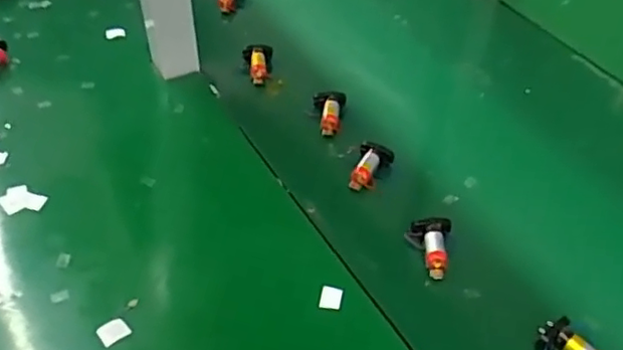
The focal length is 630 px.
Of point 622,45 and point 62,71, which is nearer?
point 62,71

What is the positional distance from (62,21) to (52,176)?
0.270 meters

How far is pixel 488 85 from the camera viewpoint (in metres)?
0.708

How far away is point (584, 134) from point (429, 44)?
0.205 meters

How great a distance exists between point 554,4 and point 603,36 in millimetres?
77

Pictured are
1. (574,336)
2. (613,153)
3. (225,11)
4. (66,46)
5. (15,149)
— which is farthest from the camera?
(225,11)

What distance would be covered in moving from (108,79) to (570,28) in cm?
54.5

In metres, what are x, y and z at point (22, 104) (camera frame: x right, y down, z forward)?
(-0.286, -0.070, 0.627)

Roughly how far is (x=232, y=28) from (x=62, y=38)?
0.195m

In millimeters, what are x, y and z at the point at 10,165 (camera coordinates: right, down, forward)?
(-269, -9, 565)

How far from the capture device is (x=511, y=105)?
2.258 feet

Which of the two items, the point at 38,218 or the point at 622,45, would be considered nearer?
the point at 38,218

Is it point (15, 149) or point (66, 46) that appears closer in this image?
point (15, 149)

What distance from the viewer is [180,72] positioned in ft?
2.196

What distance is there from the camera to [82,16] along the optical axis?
757 mm

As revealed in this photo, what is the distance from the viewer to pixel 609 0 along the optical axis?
79.0 centimetres

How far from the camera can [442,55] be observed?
0.736 meters

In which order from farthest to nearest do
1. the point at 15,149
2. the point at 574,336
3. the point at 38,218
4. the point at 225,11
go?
the point at 225,11, the point at 15,149, the point at 38,218, the point at 574,336

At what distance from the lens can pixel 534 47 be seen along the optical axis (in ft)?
2.478

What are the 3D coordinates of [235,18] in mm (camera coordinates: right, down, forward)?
(-95, -195, 789)

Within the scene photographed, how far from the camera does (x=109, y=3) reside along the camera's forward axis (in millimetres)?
776

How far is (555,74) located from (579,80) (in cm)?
2.7

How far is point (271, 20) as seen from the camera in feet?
2.605
